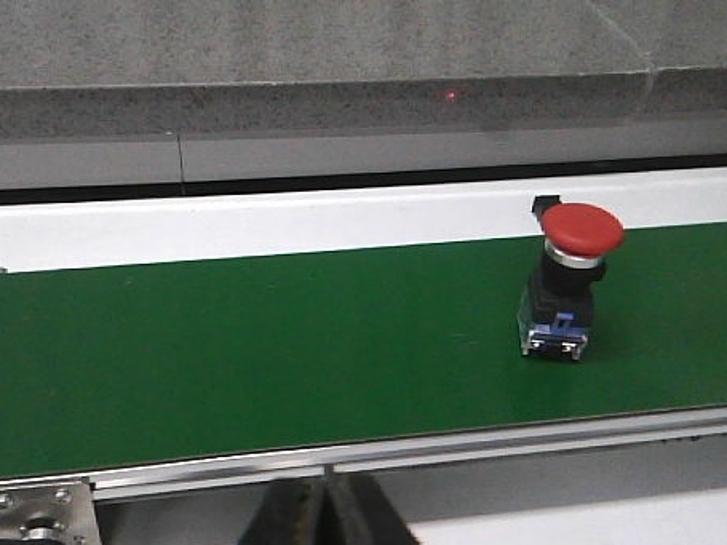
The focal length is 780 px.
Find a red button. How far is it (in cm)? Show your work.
Position in the image: (583, 230)
Endpoints: (544, 230), (623, 230)
Apparent span = 623 - 544 = 79 px
Actual span ≈ 3.7 cm
Distance from the camera = focal length · actual span / apparent span = 780 · 3.7 / 79 = 36.5 cm
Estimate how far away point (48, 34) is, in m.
0.618
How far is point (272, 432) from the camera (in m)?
0.369
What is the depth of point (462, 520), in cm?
42.1
